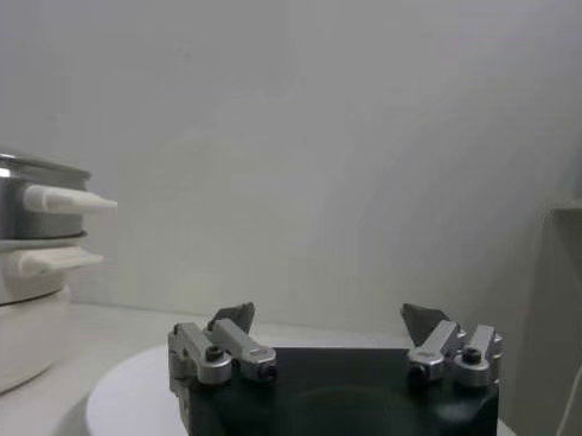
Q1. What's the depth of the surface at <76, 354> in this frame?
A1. About 490 mm.

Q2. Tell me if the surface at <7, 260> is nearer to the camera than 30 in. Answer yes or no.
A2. Yes

